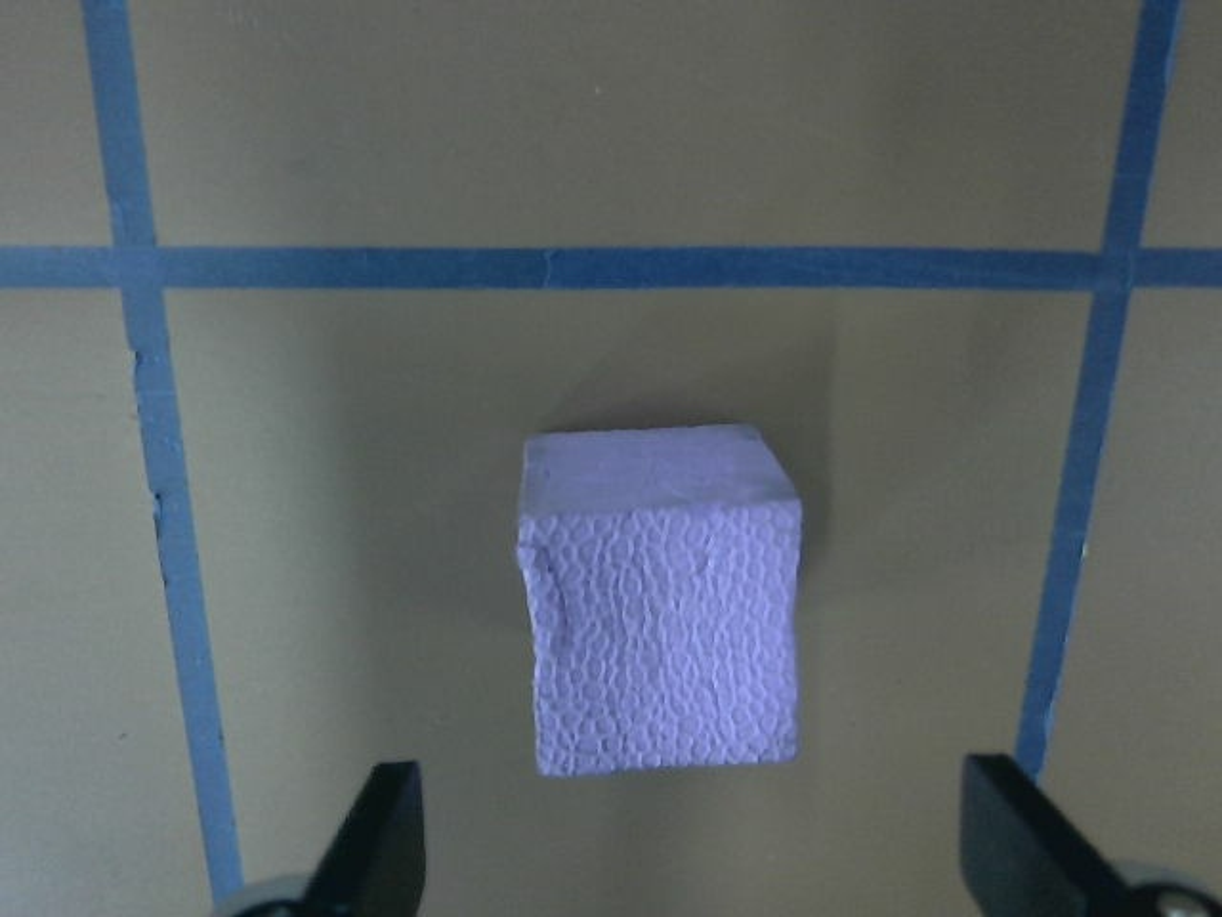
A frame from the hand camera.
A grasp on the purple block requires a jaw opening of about 52 millimetres.
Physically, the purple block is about 79 millimetres in length.
